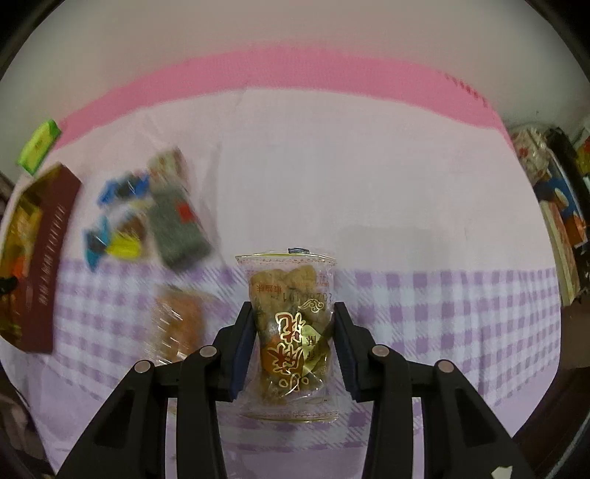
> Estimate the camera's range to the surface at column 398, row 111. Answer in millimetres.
230 mm.
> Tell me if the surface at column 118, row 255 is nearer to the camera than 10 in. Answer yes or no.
Yes
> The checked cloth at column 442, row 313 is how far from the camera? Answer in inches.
Its depth is about 5.6 in.
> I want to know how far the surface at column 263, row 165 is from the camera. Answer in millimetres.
I'd say 188 mm.
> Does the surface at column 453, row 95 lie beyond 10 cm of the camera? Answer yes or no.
Yes
